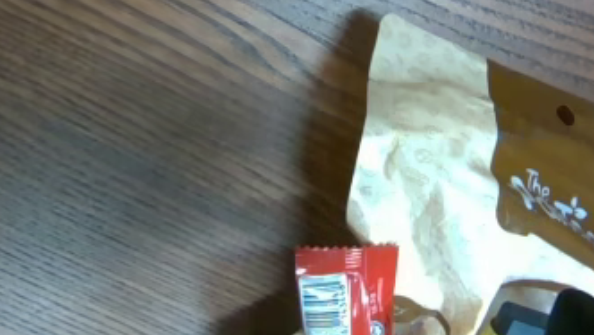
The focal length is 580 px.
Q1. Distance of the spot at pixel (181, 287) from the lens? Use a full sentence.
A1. Seen from the camera, the spot at pixel (181, 287) lies at a depth of 23.7 centimeters.

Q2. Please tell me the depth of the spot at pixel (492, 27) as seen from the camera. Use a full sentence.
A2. The depth at the spot at pixel (492, 27) is 22.7 centimeters.

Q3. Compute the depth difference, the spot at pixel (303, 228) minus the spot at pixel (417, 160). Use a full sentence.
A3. Along the optical axis, the spot at pixel (303, 228) lies beyond the spot at pixel (417, 160) by 4.1 centimeters.

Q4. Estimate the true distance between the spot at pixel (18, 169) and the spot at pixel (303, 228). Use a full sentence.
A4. The estimated distance from the spot at pixel (303, 228) to the spot at pixel (18, 169) is 11.4 centimeters.

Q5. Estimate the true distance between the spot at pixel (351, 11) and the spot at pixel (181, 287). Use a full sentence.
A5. The segment joining the spot at pixel (351, 11) and the spot at pixel (181, 287) has a length of 12.8 centimeters.

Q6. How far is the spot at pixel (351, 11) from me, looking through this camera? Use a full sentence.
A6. From the look of it, the spot at pixel (351, 11) is 21.5 centimeters from the camera.

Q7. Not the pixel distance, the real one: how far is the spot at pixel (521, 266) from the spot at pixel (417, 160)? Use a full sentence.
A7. The distance of the spot at pixel (521, 266) from the spot at pixel (417, 160) is about 5.1 centimeters.

